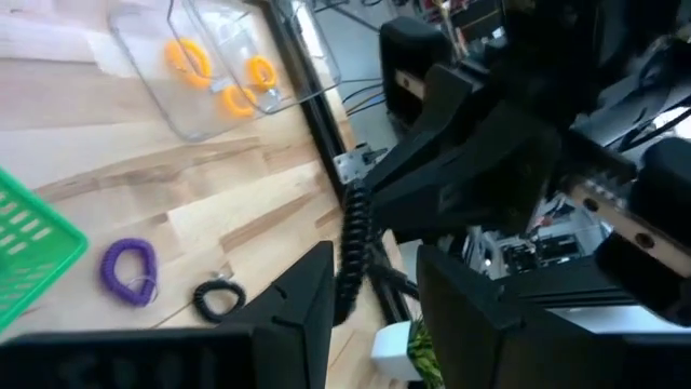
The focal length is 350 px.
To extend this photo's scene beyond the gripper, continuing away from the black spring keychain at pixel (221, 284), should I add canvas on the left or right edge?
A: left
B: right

B

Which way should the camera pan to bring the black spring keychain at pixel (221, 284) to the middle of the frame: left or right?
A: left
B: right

A

